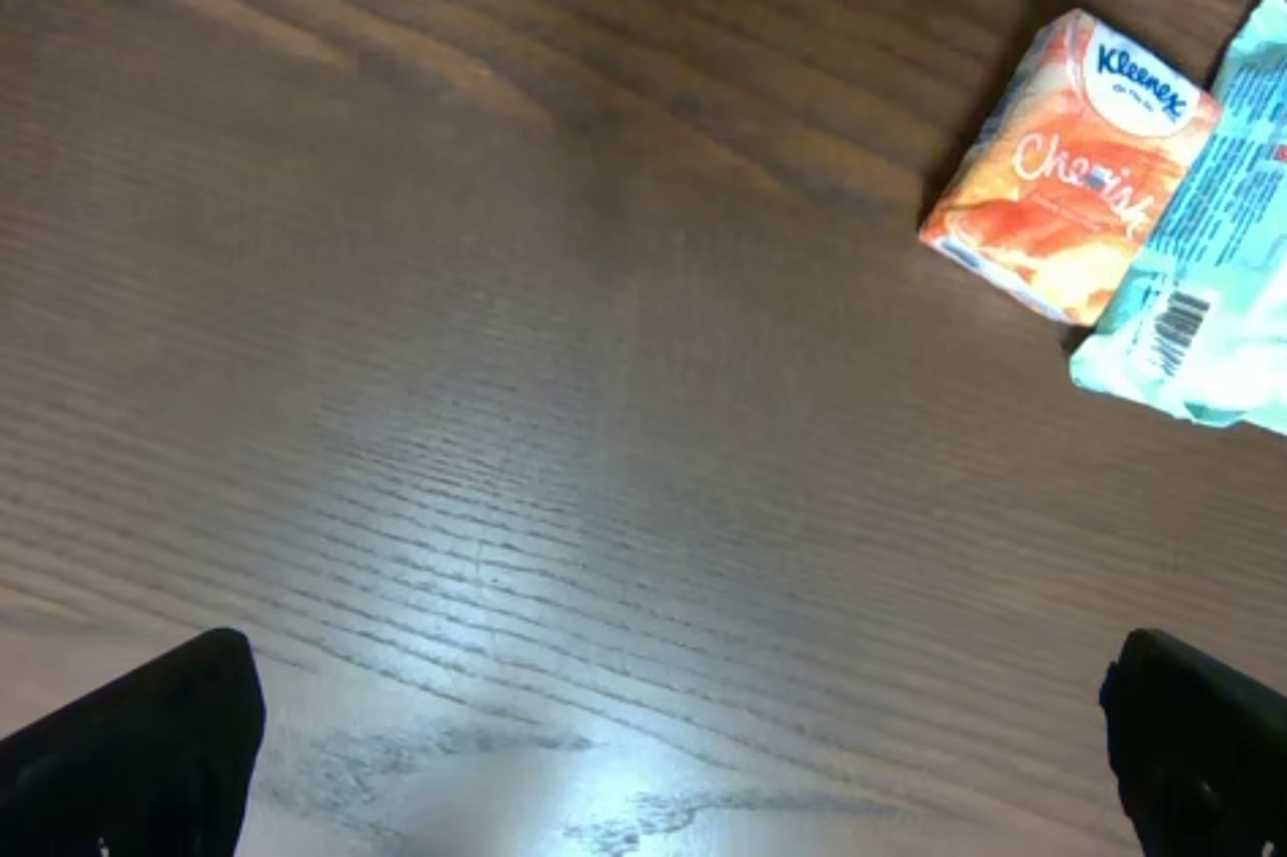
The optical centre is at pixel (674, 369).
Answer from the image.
Question: Give me the signed offset of the orange Kleenex pack from the camera along each of the axes x right, y down, z forward, in mm.
Answer: (115, -64, 240)

Question: xyz of the green packet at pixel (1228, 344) relative to the camera, in mm, axes x right, y down, z forward.
Answer: (157, -7, 248)

